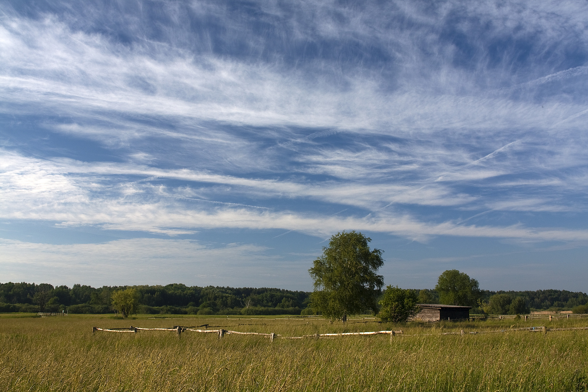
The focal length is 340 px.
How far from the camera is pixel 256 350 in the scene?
10.7 m

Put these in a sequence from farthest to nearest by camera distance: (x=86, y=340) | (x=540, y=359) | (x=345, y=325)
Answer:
(x=345, y=325) > (x=86, y=340) > (x=540, y=359)

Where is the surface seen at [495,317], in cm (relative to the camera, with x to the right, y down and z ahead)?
(3121, 1888, 5294)

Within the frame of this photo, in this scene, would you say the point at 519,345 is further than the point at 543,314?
No

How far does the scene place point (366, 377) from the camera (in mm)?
6316

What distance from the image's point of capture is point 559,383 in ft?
21.7

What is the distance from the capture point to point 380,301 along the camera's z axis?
3047cm

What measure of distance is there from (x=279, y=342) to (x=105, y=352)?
6.06 metres

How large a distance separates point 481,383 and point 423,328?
1332cm

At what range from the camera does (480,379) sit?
21.6 ft

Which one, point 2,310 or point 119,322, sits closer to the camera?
point 119,322

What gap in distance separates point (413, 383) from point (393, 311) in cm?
2397

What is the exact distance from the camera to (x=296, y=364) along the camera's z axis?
7074 mm

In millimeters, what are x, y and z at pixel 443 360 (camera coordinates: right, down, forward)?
(3305, 3650, 7555)

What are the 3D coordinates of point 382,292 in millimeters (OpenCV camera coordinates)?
(9667, 10541, 37344)

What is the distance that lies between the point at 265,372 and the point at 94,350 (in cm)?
803

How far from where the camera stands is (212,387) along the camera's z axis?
5449 millimetres

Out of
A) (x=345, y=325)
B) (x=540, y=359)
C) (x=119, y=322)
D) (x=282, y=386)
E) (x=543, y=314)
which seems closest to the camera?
(x=282, y=386)

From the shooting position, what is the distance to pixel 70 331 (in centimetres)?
2245

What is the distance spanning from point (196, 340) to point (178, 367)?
8.32m

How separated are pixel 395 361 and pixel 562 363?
4.05m

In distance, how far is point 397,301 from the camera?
2867 cm

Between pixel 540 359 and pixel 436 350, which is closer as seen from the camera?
pixel 540 359
